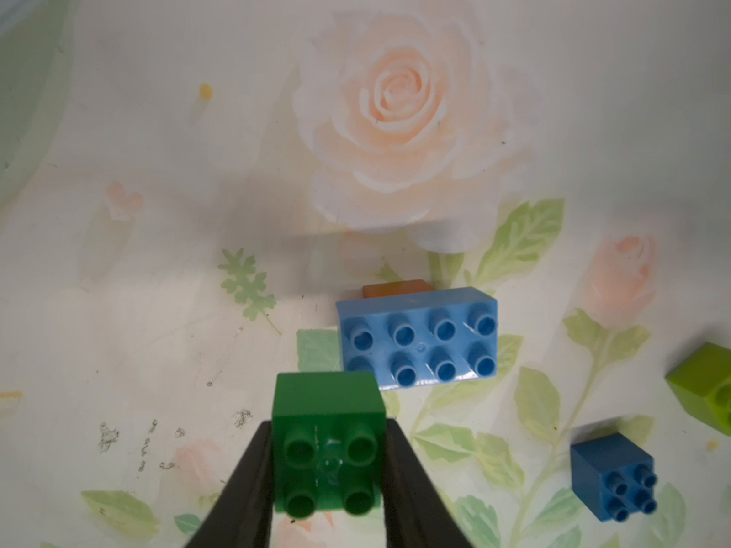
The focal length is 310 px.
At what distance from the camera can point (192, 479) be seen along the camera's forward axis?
0.16 meters

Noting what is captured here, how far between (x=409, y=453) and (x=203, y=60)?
0.16 meters

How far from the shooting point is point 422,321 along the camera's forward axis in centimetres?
13.0

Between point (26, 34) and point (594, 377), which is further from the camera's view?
point (594, 377)

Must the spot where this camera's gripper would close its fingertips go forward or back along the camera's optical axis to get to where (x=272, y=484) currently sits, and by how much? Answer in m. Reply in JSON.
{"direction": "back", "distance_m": 0.018}

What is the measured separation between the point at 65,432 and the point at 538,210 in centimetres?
26.9

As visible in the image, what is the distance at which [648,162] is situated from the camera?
0.578 ft

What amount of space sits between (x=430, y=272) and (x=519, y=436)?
0.11 meters

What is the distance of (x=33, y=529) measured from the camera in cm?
15.2

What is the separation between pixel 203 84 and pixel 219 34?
21mm

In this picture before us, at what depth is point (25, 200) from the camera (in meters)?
0.12

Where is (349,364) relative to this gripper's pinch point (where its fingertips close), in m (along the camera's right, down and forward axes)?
(0.004, -0.014, 0.029)

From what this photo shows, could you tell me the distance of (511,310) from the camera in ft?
0.59

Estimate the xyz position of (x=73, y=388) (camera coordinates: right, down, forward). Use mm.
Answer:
(-150, 55, 142)

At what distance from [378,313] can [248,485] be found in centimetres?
7.5

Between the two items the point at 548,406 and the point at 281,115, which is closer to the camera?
the point at 281,115

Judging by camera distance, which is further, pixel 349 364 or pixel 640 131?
pixel 640 131

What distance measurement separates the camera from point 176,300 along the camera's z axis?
0.472 feet

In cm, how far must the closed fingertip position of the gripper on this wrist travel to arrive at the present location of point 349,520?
12.7

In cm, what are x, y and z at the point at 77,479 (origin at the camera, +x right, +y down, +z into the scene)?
(-15.5, 10.4, 15.1)

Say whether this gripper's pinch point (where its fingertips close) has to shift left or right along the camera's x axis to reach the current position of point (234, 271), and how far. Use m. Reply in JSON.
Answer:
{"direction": "left", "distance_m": 0.055}

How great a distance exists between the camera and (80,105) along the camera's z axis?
0.12 meters

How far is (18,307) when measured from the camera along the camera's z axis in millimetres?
131

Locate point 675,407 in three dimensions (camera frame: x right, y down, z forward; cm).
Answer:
(18.5, 7.5, 21.2)

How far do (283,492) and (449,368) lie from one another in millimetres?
80
